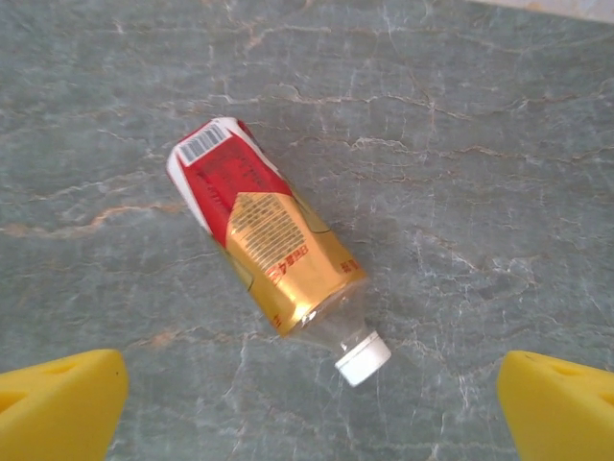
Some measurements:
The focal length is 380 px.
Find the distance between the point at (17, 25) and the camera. ~0.375 metres
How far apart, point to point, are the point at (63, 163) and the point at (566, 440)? ~0.376 metres
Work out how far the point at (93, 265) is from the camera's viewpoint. ~0.292 metres
